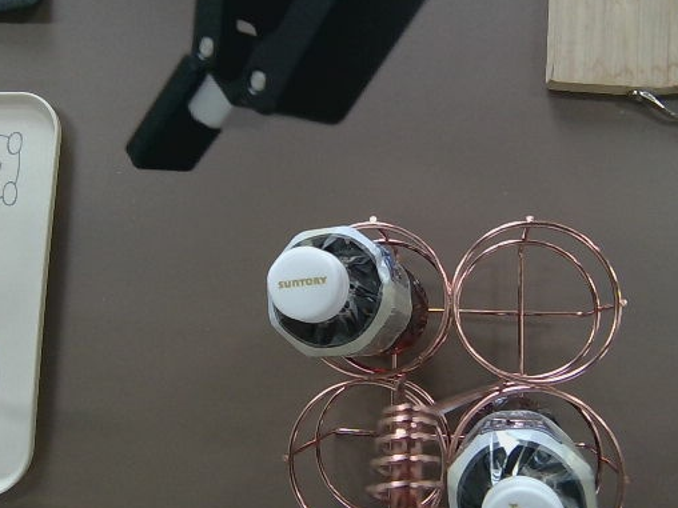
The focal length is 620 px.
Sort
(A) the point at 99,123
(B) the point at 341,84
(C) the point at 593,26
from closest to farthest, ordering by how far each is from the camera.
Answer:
1. (B) the point at 341,84
2. (C) the point at 593,26
3. (A) the point at 99,123

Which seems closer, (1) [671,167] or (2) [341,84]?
(2) [341,84]

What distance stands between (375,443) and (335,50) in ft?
1.145

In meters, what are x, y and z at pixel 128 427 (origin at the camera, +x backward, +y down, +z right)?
(-0.462, 0.128, -0.155)

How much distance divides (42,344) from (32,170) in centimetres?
13.8

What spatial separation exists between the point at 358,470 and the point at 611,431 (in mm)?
181

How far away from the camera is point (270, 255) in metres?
0.470

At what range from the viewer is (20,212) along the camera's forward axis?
0.490 m

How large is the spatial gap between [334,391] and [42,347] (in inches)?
8.87

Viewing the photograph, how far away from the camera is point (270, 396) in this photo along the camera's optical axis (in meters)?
0.456

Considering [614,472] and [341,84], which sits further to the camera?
[614,472]

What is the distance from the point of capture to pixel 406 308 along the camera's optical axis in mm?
345

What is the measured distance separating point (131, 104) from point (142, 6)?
8.4cm

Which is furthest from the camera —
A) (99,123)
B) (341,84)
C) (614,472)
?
(99,123)

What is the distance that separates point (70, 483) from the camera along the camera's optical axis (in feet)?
1.507

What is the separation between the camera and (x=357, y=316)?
0.290 metres

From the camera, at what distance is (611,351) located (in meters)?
0.440

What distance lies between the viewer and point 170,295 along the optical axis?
18.61 inches

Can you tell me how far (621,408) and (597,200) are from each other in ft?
0.493

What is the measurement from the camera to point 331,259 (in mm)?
275

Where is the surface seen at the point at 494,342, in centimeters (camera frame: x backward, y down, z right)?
(-44.8, 6.4, 11.3)

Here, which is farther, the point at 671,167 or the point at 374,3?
the point at 671,167

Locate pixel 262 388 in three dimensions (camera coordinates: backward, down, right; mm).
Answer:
(-457, 99, -56)
